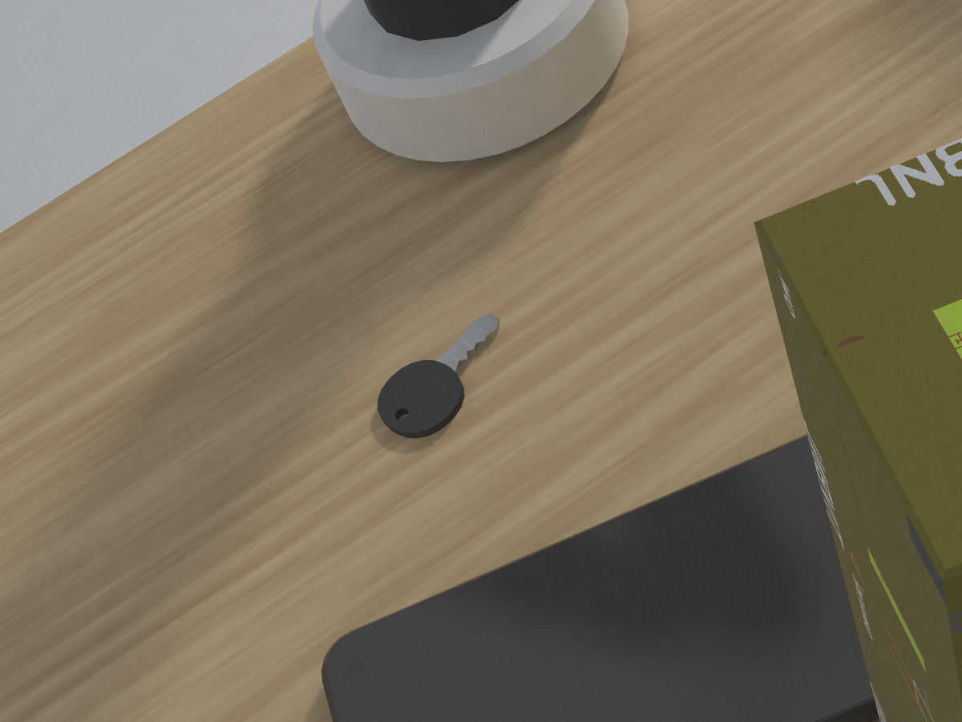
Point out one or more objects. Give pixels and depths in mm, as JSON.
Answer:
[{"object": "key", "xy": [432, 386], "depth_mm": 450}]

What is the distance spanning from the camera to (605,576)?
392 mm

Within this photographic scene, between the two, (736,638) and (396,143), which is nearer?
(736,638)

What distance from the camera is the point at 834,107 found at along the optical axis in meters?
0.472

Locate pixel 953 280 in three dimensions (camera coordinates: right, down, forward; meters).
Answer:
(0.059, -0.010, 0.209)

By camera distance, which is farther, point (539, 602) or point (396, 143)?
point (396, 143)

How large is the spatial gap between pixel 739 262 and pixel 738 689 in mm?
130

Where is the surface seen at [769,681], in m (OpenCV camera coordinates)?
(0.063, 0.070, 0.364)

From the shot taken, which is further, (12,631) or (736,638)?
(12,631)

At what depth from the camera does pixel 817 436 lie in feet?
0.825

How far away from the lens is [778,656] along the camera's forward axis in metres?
0.367

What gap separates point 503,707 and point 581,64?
0.654ft

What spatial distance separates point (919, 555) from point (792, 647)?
0.584ft

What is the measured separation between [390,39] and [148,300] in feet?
0.356

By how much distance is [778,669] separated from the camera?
36.5 centimetres

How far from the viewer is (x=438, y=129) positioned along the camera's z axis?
488mm

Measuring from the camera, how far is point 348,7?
0.508m

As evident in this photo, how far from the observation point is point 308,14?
200.6 centimetres
